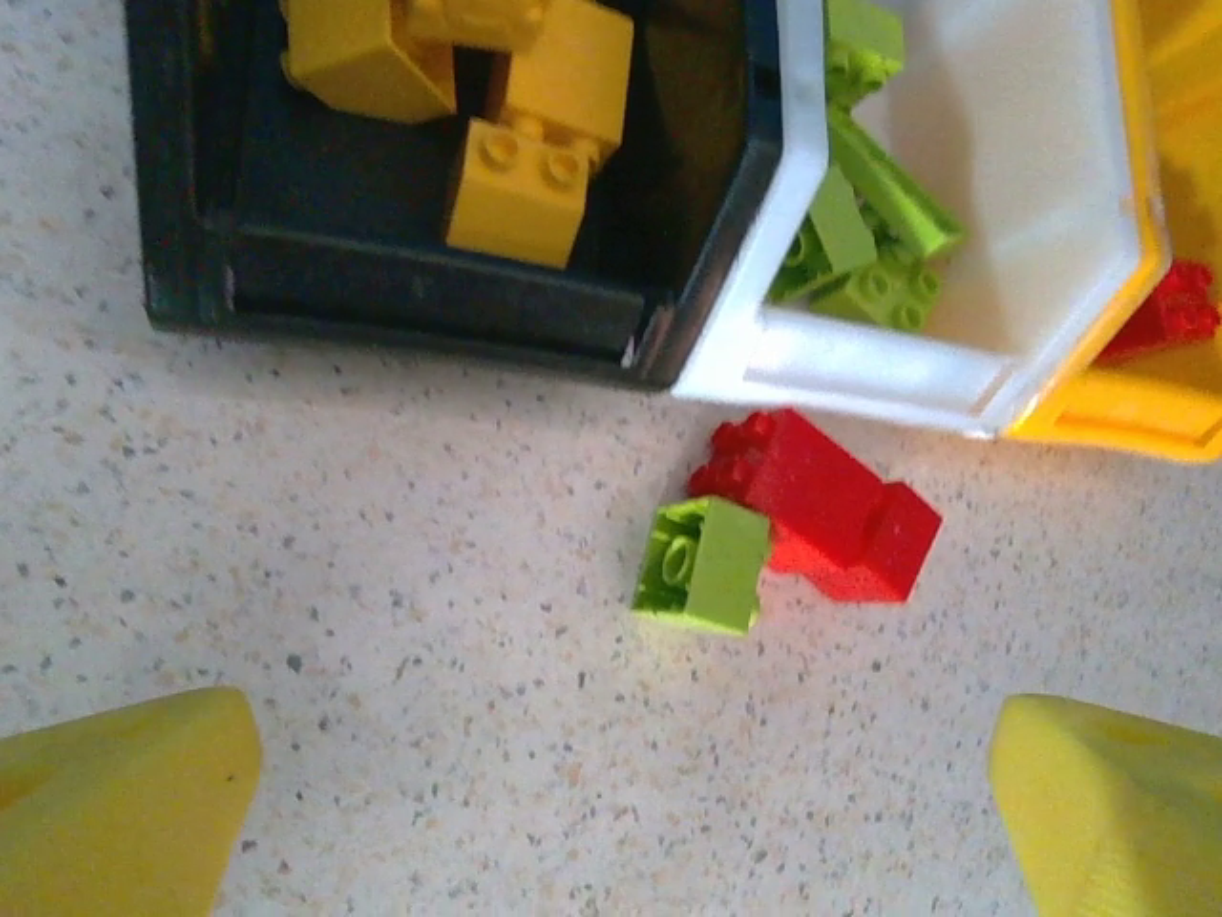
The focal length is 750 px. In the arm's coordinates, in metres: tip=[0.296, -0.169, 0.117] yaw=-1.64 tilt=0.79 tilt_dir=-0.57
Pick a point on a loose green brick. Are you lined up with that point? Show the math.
Loose green brick: at (705, 566)
Going straight down, the gripper lands at: (437, 668)
Offset right in the image ≈ 0.058 m
Offset up in the image ≈ 0.025 m
Image right, in the arm's axes = (cos(yaw), sin(yaw)) = (cos(-1.64), sin(-1.64)) = (-0.069, -0.998)
Image up, in the arm's axes = (-sin(yaw), cos(yaw)) = (0.998, -0.069)
Move = offset right × image right + offset up × image up = 0.058 × (-0.069, -0.998) + 0.025 × (0.998, -0.069) = (0.021, -0.060) m
New position = tip + move = (0.296, -0.169) + (0.021, -0.060) = (0.317, -0.229) m
Length of the move = √(0.021² + (-0.060)²) = 0.064 m
Lined up (within 0.02 m)? 0.064 ≥ 0.02, so no
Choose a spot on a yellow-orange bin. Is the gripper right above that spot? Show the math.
Yellow-orange bin: at (1146, 409)
Going straight down, the gripper lands at: (437, 668)
Offset right in the image ≈ 0.235 m
Offset up in the image ≈ 0.084 m
Image right, in the arm's axes = (cos(yaw), sin(yaw)) = (cos(-1.64), sin(-1.64)) = (-0.069, -0.998)
Image up, in the arm's axes = (-sin(yaw), cos(yaw)) = (0.998, -0.069)
Move = offset right × image right + offset up × image up = 0.235 × (-0.069, -0.998) + 0.084 × (0.998, -0.069) = (0.068, -0.240) m
New position = tip + move = (0.296, -0.169) + (0.068, -0.240) = (0.364, -0.409) m
Length of the move = √(0.068² + (-0.240)²) = 0.249 m
Lined up (within 0.02 m)? 0.249 ≥ 0.02, so no
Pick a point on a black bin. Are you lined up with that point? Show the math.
Black bin: at (174, 191)
Going straight down, the gripper lands at: (437, 668)
Offset right in the image ≈ -0.064 m
Offset up in the image ≈ 0.088 m
Image right, in the arm's axes = (cos(yaw), sin(yaw)) = (cos(-1.64), sin(-1.64)) = (-0.069, -0.998)
Image up, in the arm's axes = (-sin(yaw), cos(yaw)) = (0.998, -0.069)
Move = offset right × image right + offset up × image up = -0.064 × (-0.069, -0.998) + 0.088 × (0.998, -0.069) = (0.092, 0.058) m
New position = tip + move = (0.296, -0.169) + (0.092, 0.058) = (0.388, -0.111) m
Length of the move = √(0.092² + 0.058²) = 0.109 m
Lined up (within 0.02 m)? 0.109 ≥ 0.02, so no
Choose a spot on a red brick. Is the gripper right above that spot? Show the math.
Red brick: at (825, 505)
Going straight down, the gripper lands at: (437, 668)
Offset right in the image ≈ 0.097 m
Offset up in the image ≈ 0.043 m
Image right, in the arm's axes = (cos(yaw), sin(yaw)) = (cos(-1.64), sin(-1.64)) = (-0.069, -0.998)
Image up, in the arm's axes = (-sin(yaw), cos(yaw)) = (0.998, -0.069)
Move = offset right × image right + offset up × image up = 0.097 × (-0.069, -0.998) + 0.043 × (0.998, -0.069) = (0.036, -0.100) m
New position = tip + move = (0.296, -0.169) + (0.036, -0.100) = (0.332, -0.269) m
Length of the move = √(0.036² + (-0.100)²) = 0.106 m
Lined up (within 0.02 m)? 0.106 ≥ 0.02, so no
